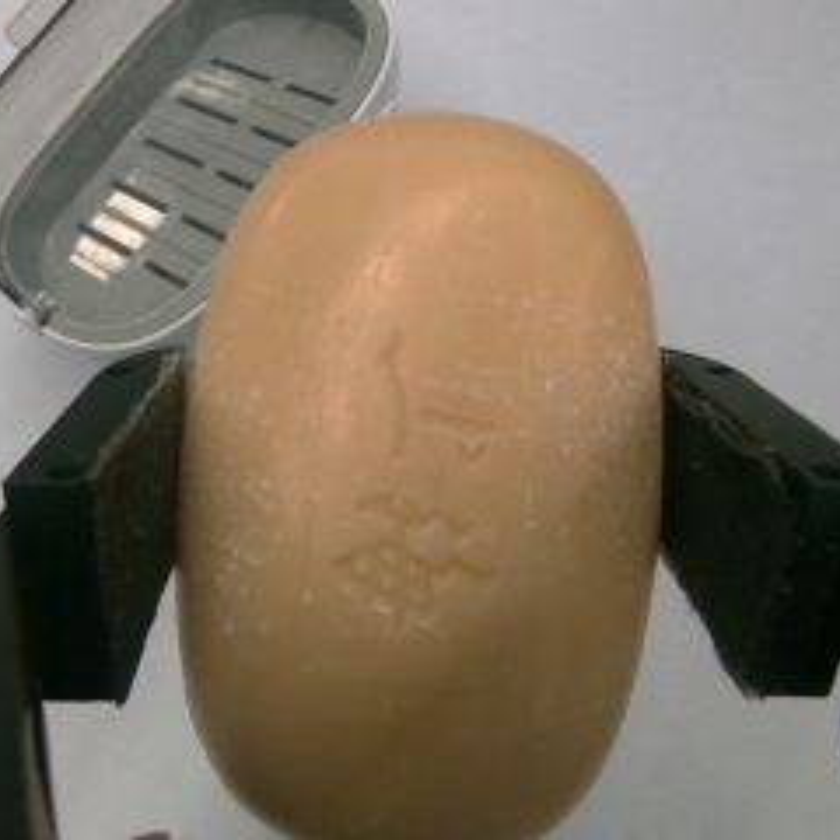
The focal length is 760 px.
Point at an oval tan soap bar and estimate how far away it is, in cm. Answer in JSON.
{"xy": [421, 428], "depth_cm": 8.1}
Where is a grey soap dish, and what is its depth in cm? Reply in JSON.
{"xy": [155, 96], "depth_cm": 23.0}
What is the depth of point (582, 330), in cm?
8.7
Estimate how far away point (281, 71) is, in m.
0.221
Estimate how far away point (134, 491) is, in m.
0.082
